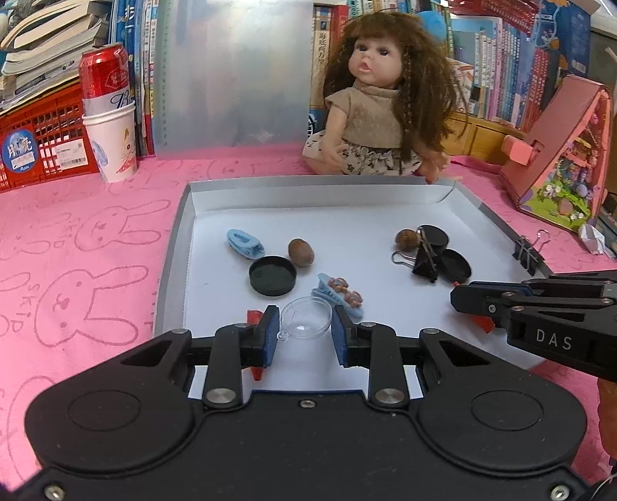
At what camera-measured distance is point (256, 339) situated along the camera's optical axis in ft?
0.33

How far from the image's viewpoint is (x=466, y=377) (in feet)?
0.20

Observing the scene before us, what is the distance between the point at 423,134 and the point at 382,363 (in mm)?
330

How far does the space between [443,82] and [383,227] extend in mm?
194

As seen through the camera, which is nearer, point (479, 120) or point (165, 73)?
point (165, 73)

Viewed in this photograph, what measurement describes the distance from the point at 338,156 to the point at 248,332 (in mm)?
266

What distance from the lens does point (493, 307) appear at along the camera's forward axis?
0.472 ft

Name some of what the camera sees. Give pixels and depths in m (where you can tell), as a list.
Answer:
- pink desk (78,238): 0.220 m
- clear plastic half-capsule (306,320)
- grey tray (175,246): 0.183 m

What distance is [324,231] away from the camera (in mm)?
253

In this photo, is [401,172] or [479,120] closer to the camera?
[401,172]

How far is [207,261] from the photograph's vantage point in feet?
0.69

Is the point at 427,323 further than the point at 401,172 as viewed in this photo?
No

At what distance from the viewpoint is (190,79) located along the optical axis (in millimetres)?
333

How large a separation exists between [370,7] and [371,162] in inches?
11.53

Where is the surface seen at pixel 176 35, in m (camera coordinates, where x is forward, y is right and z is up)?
(0.293, -0.182, 0.290)

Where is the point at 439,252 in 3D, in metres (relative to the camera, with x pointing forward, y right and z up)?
(0.231, 0.114, -0.008)

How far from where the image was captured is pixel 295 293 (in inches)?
7.70

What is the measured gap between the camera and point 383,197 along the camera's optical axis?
0.29 metres
